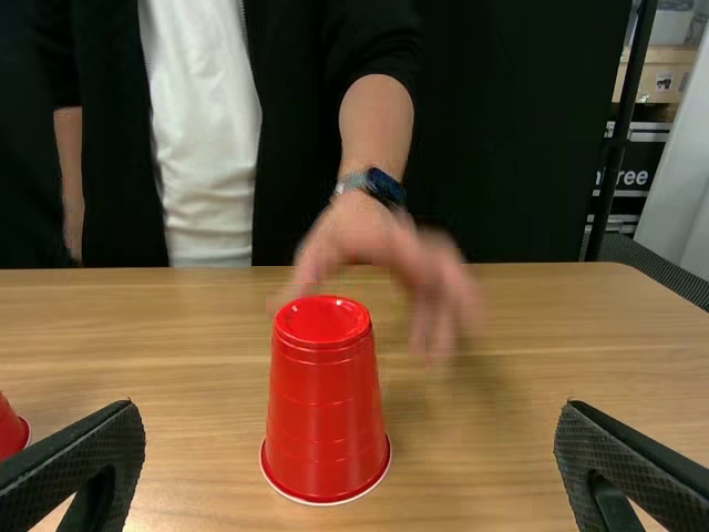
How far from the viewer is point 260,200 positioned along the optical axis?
25.50 inches

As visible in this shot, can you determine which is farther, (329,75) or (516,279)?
(516,279)

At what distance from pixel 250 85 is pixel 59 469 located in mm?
603

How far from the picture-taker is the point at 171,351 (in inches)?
17.24

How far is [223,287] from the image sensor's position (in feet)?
1.876

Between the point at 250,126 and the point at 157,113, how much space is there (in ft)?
0.408

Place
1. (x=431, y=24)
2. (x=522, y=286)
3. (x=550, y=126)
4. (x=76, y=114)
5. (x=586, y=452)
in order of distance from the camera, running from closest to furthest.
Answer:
(x=586, y=452)
(x=522, y=286)
(x=76, y=114)
(x=431, y=24)
(x=550, y=126)

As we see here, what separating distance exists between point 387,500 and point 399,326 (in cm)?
22.3

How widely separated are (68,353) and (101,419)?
16.97 inches

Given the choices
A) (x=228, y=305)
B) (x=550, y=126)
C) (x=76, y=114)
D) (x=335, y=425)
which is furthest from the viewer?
(x=550, y=126)

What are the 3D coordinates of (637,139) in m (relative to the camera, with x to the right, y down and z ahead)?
(1.368, -0.608, 2.005)

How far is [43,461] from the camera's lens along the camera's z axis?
66mm

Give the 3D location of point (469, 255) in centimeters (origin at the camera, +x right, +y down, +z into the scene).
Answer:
(24.2, -2.5, 85.5)

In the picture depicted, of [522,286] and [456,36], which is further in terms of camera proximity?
[456,36]

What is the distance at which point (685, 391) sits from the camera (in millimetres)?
382

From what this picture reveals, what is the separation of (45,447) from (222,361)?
1.199ft

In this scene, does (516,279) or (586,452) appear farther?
(516,279)

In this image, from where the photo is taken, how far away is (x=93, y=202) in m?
0.634

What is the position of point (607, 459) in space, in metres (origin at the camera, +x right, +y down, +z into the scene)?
(0.046, 0.034, 0.075)

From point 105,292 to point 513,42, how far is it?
29.41 inches

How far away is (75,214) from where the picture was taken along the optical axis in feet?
2.173

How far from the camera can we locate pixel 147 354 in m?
0.434

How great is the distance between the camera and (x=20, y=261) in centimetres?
74.6
